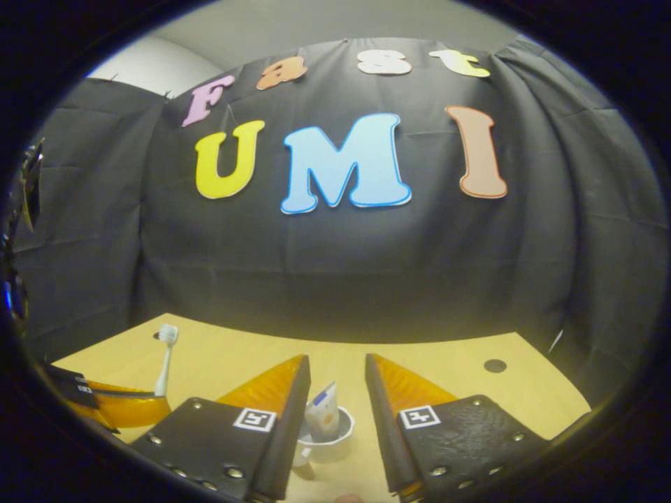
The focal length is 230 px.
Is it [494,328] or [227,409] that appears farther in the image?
[494,328]

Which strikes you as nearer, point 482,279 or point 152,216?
point 482,279

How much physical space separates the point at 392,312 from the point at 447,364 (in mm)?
210

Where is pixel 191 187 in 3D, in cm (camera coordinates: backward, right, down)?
(-69.8, -54.9, -28.1)

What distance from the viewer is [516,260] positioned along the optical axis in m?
0.449

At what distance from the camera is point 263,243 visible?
62.3 cm

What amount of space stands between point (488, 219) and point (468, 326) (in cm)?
31.7

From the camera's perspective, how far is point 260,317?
2.055 ft

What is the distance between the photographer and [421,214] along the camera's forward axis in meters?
0.506

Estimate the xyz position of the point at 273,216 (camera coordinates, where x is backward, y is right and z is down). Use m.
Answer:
(-0.616, -0.175, -0.112)

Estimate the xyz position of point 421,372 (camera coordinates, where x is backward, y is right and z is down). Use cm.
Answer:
(-34.6, 16.3, 25.9)

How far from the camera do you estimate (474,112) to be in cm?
44.9

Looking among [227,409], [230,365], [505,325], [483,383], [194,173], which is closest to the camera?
[227,409]

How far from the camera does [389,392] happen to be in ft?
0.287

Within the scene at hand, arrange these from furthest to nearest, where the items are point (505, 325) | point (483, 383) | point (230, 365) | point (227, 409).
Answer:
1. point (505, 325)
2. point (230, 365)
3. point (483, 383)
4. point (227, 409)

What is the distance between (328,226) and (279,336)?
1.281ft

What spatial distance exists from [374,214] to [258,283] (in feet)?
1.289

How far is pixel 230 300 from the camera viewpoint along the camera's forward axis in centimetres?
65.3

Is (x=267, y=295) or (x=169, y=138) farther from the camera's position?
(x=169, y=138)

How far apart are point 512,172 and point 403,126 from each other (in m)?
0.338

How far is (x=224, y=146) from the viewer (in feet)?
2.224

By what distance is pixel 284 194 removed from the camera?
0.610 m

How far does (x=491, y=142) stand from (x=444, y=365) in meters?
0.650
